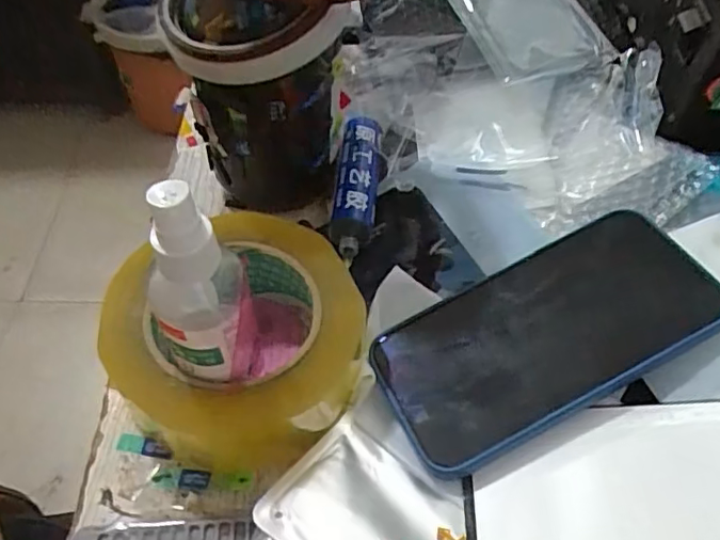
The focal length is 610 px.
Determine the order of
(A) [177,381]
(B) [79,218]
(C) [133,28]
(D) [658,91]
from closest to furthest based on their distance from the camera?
(A) [177,381]
(D) [658,91]
(C) [133,28]
(B) [79,218]

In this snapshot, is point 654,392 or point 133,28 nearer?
point 654,392

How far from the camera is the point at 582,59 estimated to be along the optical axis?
15.92 inches

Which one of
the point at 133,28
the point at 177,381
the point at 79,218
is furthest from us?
the point at 79,218

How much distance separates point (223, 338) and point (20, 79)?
4.931 feet

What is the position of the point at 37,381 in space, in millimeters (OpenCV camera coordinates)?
(-600, 208, 1148)

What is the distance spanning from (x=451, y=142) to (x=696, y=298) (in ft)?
0.566

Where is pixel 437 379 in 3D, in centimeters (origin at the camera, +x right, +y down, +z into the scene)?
(3.8, 5.3, 29.2)

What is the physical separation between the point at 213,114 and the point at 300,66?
0.059m

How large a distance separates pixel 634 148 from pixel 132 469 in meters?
0.331

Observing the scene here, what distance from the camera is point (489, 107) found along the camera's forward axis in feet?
1.296

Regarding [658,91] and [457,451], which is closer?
[457,451]

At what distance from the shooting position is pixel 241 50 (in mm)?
280

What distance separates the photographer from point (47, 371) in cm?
115.1

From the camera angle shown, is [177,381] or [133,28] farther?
[133,28]

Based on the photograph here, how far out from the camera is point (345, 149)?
1.226ft

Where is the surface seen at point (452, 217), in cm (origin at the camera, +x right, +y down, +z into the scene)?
(5.5, -3.1, 35.9)

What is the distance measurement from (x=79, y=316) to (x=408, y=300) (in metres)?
1.015

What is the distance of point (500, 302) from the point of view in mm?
306

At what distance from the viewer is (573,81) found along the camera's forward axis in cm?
40.1

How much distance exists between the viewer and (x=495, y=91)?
40.3 centimetres

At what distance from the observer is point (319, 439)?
282 mm

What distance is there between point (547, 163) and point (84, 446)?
1042 millimetres
